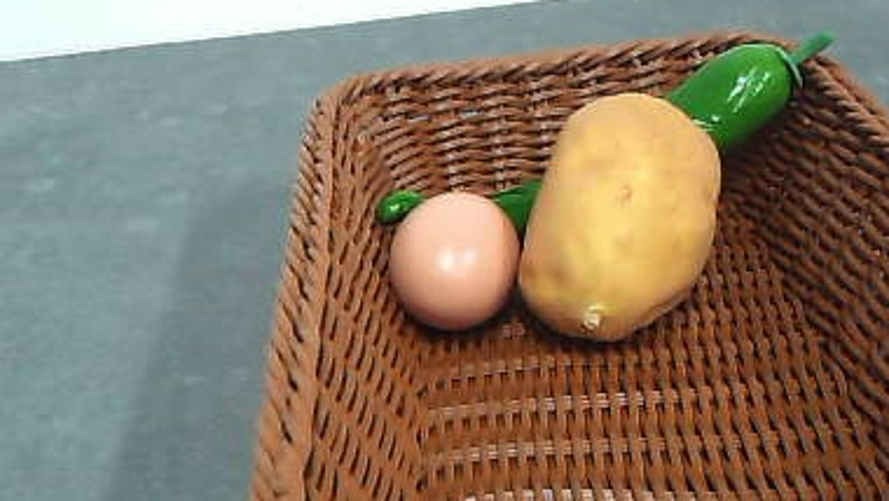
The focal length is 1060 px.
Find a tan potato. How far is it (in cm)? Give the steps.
Location: (618, 239)
Endpoints: (541, 191), (707, 249)
Apparent span = √((707 - 541)² + (249 - 191)²) = 176 px
Real span ≈ 5.3 cm
Distance = focal length · real span / apparent span = 1060 · 5.3 / 176 = 31.9 cm
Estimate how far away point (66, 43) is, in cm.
69.4
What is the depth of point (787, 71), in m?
0.385
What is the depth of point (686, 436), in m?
0.308
